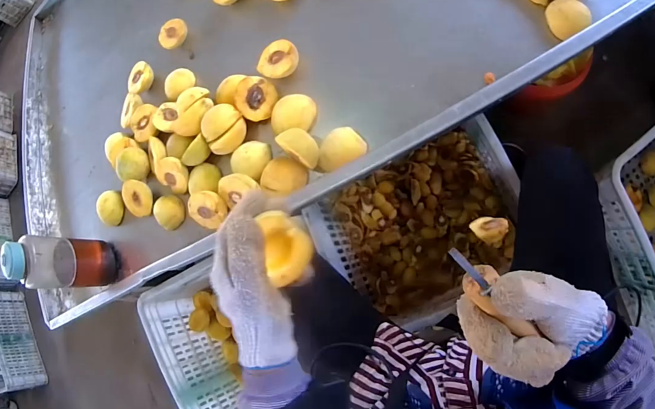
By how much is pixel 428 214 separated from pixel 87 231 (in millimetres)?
748

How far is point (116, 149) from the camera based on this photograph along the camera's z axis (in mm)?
631

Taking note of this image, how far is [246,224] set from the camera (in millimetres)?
308

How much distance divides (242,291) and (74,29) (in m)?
1.012

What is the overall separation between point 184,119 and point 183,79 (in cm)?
11.7

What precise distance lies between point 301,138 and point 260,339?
27.7 centimetres

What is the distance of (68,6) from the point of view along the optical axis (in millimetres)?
882

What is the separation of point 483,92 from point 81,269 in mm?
803

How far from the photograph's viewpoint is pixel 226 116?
1.756 feet

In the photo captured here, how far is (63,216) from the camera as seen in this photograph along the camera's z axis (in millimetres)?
785

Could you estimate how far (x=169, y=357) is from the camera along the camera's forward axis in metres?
0.792

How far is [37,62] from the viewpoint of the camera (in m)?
0.913

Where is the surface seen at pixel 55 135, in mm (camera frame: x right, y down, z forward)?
(-741, -158, 817)

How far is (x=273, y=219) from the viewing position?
0.340 metres

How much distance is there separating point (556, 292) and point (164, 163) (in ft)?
1.873

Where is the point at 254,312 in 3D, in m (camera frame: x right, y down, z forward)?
(-0.062, 0.094, 0.312)

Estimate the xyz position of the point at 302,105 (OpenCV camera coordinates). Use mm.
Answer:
(-36, -141, 523)

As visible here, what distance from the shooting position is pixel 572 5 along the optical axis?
383 millimetres
